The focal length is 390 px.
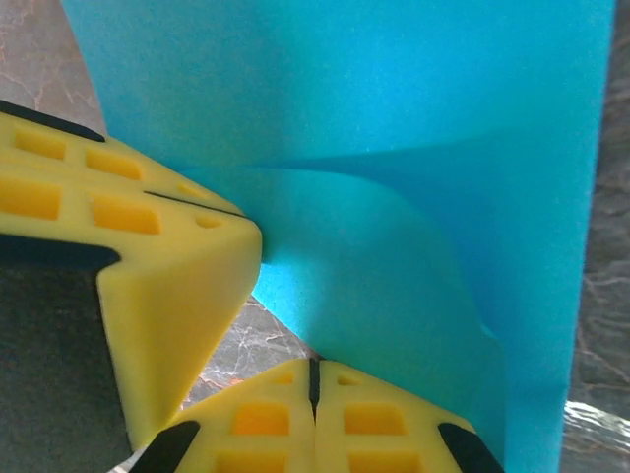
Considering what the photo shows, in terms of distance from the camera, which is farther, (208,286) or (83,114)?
(83,114)

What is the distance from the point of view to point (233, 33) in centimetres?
6.2

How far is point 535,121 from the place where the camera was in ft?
0.15

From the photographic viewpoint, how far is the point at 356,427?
0.07m

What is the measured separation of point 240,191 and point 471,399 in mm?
58

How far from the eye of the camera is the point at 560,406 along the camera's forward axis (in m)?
0.06

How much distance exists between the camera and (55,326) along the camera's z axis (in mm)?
42

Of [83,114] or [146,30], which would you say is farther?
[83,114]

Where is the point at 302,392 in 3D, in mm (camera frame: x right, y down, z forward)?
(-3, 30, 73)

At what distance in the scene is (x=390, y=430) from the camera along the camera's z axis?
6.9cm

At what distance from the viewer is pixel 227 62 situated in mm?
65

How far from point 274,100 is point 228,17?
0.01m

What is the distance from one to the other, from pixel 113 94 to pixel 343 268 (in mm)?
64

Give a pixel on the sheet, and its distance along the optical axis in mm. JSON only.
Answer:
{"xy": [394, 148], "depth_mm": 55}

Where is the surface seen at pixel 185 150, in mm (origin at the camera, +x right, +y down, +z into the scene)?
(-28, -18, 81)

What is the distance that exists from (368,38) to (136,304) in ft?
0.15

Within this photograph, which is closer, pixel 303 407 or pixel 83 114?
pixel 303 407

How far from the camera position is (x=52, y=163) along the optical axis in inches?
2.36
